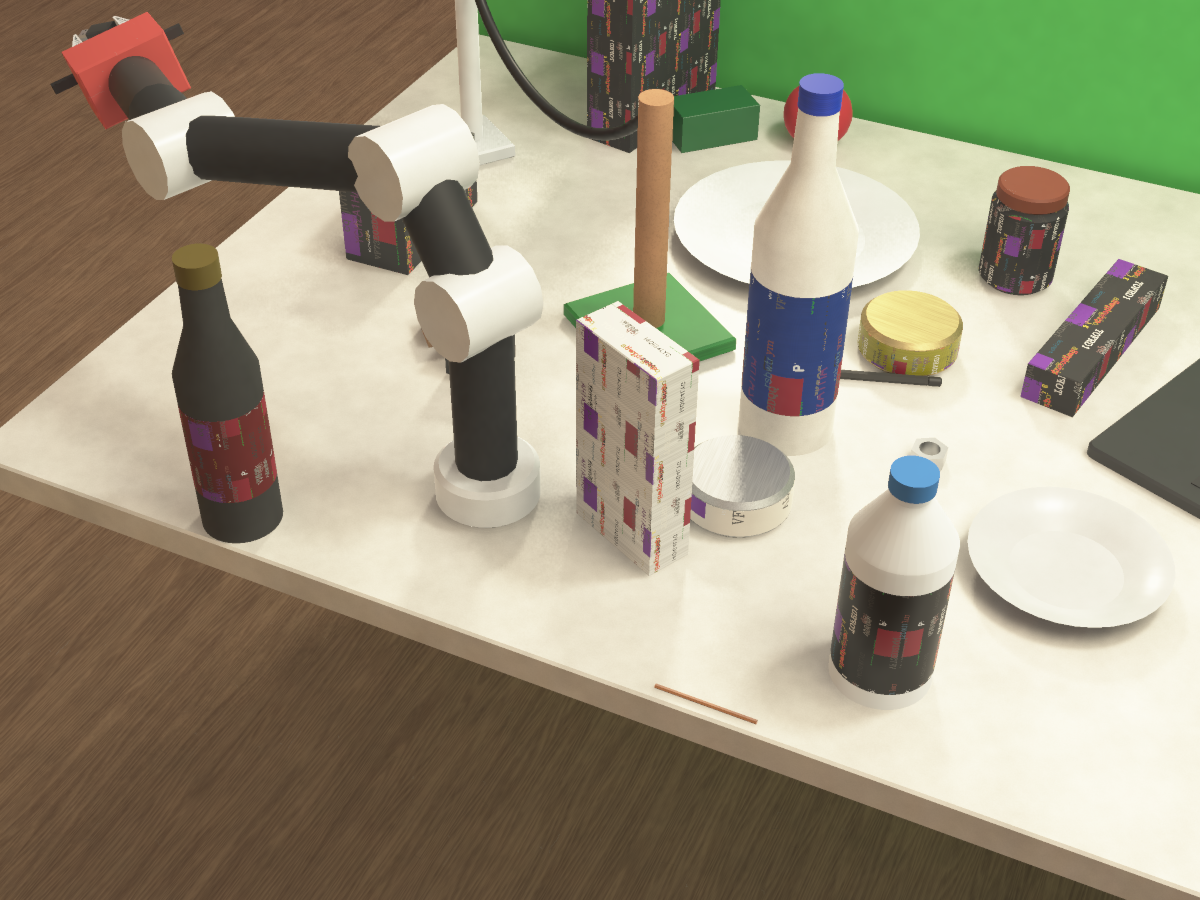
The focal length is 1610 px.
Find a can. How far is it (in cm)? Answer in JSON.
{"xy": [910, 333], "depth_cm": 132.9}
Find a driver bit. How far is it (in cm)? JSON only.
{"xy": [706, 703], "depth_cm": 106.2}
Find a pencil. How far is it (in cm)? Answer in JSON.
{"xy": [891, 378], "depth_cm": 132.9}
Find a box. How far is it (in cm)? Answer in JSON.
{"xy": [635, 435], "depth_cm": 109.2}
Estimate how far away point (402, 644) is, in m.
2.12
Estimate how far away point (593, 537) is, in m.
1.19
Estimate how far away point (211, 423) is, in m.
1.11
